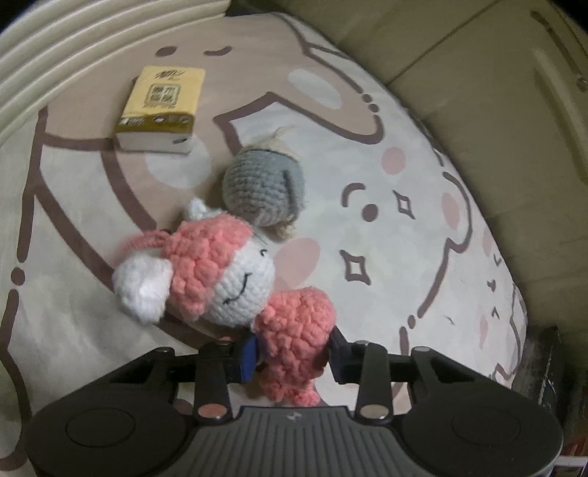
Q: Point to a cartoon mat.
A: <404, 278>
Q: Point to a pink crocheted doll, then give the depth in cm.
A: <235, 278>, 12 centimetres
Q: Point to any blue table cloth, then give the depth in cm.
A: no blue table cloth in this image
